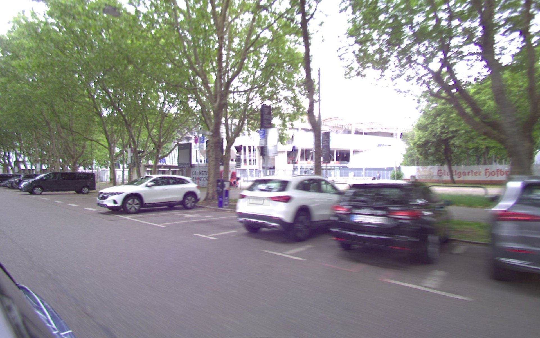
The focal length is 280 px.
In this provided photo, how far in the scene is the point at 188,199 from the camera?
13310 millimetres

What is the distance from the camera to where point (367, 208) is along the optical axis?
4.83 m

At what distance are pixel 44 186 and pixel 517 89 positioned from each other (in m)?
33.2

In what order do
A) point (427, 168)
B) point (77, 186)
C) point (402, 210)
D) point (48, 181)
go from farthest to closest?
point (427, 168) → point (77, 186) → point (48, 181) → point (402, 210)

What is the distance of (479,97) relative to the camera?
14.4m

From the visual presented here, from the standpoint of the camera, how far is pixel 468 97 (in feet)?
44.9

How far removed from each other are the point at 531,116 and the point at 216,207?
47.4ft

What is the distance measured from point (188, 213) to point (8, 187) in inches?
1376

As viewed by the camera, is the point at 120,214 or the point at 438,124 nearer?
the point at 120,214

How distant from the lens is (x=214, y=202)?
51.9 ft

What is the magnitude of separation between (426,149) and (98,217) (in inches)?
1393

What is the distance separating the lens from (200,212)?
1223 centimetres

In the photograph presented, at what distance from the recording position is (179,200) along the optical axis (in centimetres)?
1298

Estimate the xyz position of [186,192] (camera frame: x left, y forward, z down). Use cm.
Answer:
(373, 1325, 111)

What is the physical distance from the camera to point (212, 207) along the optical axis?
13784 mm

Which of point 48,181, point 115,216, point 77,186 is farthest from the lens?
point 77,186

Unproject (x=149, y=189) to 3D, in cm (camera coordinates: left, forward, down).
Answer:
(492, 1185, 89)

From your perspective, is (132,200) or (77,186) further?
(77,186)

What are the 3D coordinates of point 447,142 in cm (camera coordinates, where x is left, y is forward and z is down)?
(-2030, 3144, -281)

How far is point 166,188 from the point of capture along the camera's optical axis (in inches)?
490

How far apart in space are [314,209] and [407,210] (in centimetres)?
270

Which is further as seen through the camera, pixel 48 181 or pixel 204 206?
pixel 48 181

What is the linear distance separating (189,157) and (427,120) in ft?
90.7
